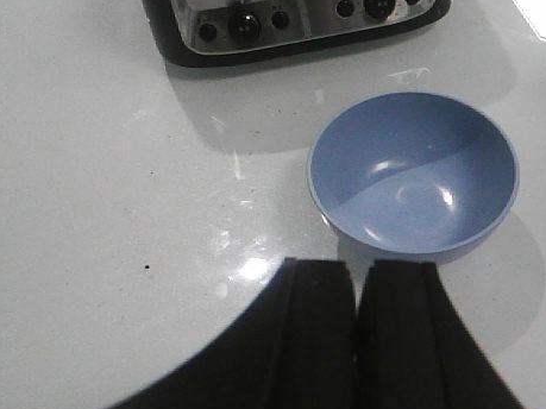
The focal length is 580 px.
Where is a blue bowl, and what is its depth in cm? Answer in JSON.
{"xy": [413, 175], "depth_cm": 42.9}
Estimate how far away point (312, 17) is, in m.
0.489
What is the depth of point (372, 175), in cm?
42.8
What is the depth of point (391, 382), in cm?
8.1
